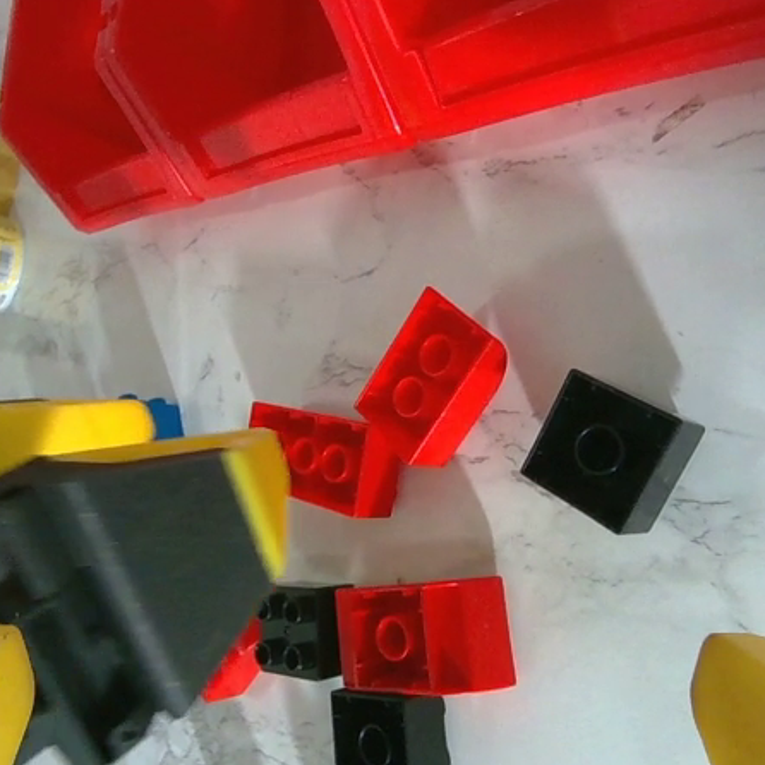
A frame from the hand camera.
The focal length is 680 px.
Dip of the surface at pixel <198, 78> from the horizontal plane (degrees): 88°
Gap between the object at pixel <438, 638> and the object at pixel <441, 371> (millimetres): 35 mm
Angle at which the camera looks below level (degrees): 48°
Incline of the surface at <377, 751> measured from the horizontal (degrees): 4°
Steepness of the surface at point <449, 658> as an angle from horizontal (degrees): 23°
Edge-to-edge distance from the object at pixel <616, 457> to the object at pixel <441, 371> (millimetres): 26 mm
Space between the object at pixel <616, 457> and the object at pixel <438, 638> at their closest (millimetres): 36 mm
